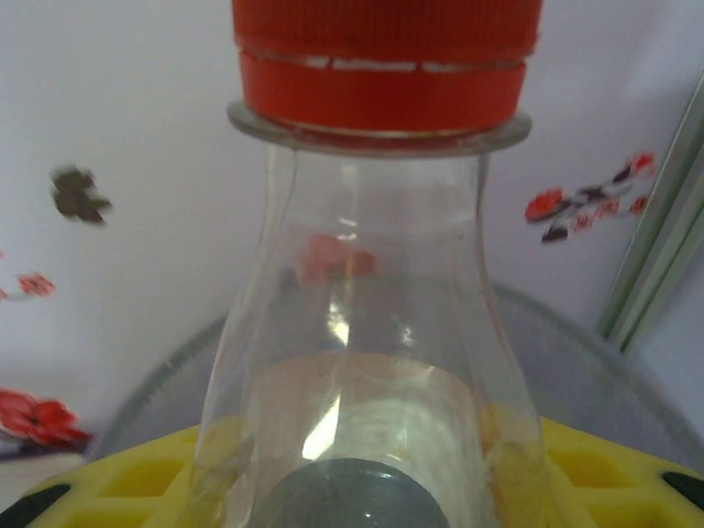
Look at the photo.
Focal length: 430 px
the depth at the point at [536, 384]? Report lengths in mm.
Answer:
Approx. 227 millimetres
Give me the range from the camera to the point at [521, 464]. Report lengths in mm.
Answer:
Approx. 67 millimetres
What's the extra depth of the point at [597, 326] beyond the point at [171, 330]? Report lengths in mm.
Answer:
Approx. 111 millimetres
